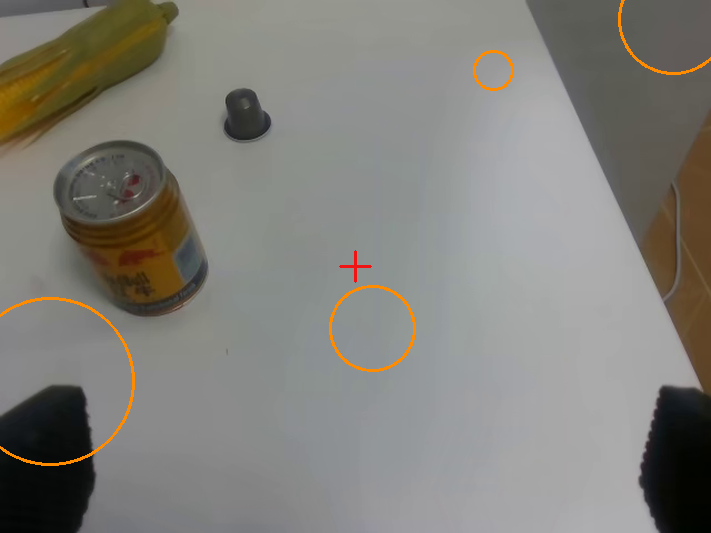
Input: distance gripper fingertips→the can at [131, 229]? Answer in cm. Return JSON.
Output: {"estimate_cm": 27.7}
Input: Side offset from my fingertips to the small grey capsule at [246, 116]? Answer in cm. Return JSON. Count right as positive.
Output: {"right_cm": -7.4}
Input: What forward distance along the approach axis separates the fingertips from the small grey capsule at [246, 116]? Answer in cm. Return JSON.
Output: {"estimate_cm": 41.5}
